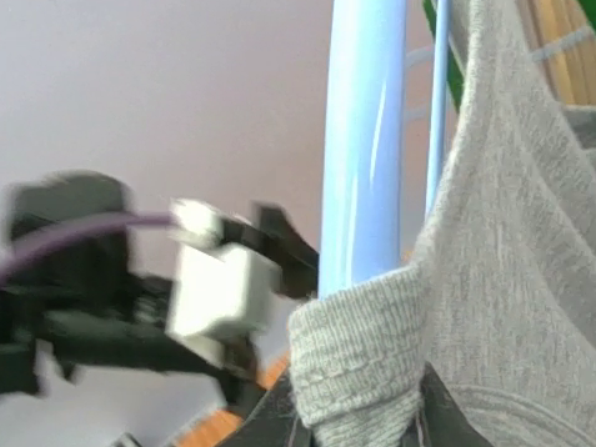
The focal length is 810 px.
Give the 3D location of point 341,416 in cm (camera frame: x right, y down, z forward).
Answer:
(0.6, 2.6, 10.5)

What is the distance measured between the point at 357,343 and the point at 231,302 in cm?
31.4

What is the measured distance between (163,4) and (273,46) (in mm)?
133

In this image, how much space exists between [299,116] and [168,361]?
1.719 ft

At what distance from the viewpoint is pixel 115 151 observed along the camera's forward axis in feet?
2.85

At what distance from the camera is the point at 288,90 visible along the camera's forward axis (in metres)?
0.94

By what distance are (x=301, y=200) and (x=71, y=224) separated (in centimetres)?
56.8

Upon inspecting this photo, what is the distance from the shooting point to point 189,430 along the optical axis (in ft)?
3.25

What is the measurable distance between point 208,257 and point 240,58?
51.1cm

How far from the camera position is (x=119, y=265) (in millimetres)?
470

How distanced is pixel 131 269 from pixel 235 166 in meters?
0.47

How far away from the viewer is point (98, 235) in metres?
0.45

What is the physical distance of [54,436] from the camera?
3.126ft

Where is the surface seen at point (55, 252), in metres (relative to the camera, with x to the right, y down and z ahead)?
(-0.132, 0.017, 0.452)

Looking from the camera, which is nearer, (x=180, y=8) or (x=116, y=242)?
(x=116, y=242)

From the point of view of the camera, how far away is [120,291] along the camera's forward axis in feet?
1.57

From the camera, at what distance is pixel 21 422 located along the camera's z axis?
929 mm

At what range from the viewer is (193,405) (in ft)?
3.31

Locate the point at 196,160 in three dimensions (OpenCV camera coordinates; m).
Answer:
(-0.111, -0.069, 0.916)
